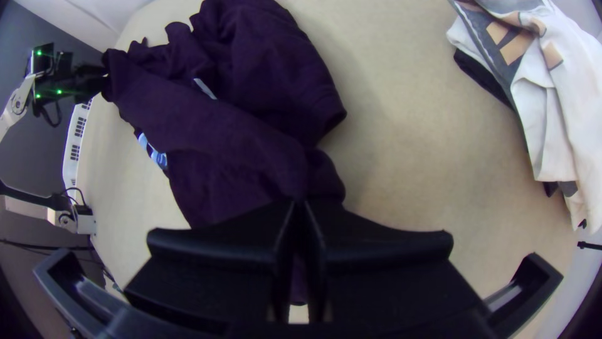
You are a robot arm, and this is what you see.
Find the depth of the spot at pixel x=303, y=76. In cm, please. It's 16.9 centimetres away.
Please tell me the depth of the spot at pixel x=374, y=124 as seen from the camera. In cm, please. Looks like 18.5 centimetres.
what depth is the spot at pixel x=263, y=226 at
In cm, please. Its depth is about 5.8 centimetres.
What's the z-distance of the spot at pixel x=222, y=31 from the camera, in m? I'd say 0.243 metres.
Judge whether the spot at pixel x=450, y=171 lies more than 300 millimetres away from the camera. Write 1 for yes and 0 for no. 0
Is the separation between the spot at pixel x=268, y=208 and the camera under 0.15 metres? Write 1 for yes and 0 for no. 1
